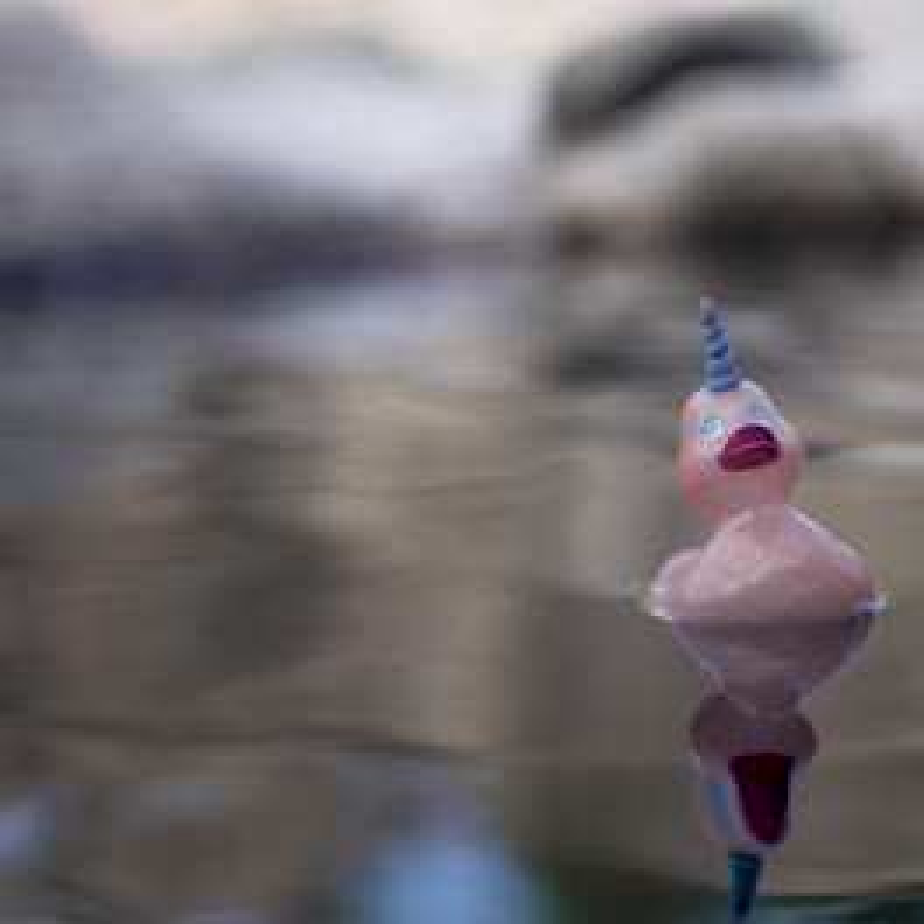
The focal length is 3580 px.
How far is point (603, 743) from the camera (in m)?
0.767
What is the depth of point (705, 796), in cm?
72.9
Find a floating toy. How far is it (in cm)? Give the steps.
Pixel: (750, 512)
Edge pixels: (701, 299), (778, 621)
Span in the image = sqrt((778 - 701)^2 + (621 - 299)^2) = 331 px
True span: about 8.0 cm
Distance from the camera = focal length * true span / span in the image = 3580 * 8.0 / 331 = 86.5 cm
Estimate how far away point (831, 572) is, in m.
0.863
